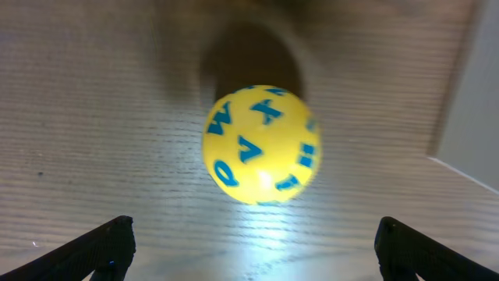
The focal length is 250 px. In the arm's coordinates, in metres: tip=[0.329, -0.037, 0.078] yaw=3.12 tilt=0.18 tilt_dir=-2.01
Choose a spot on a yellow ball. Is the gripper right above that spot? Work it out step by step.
Yellow ball: pixel (262, 149)
Going straight down, the gripper lands at: (245, 194)
Gap right in the picture ≈ 0.008 m
Gap up in the picture ≈ 0.023 m
Picture right, in the arm's axes = (cos(yaw), sin(yaw)) = (cos(3.12), sin(3.12)) = (-1.000, 0.022)
Picture up, in the arm's axes = (-sin(yaw), cos(yaw)) = (-0.022, -1.000)
Move = gap right × picture right + gap up × picture up = 0.008 × (-1.000, 0.022) + 0.023 × (-0.022, -1.000) = (-0.009, -0.023) m
Target = tip + move = (0.329, -0.037) + (-0.009, -0.023) = (0.320, -0.060) m
Length of the move = √((-0.009)² + (-0.023)²) = 0.025 m
Lined up (within 0.02 m)? 0.025 ≥ 0.02, so no
